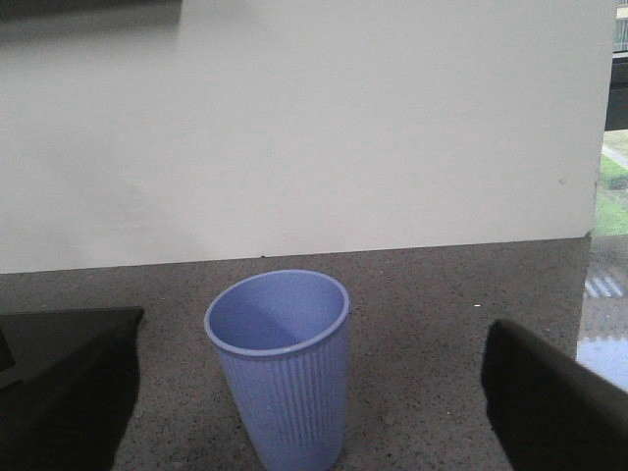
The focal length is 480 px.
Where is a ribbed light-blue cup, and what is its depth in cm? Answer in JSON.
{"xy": [278, 328], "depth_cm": 31.4}
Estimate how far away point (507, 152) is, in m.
0.50
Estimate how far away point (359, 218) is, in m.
0.54
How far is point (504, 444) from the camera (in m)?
0.09
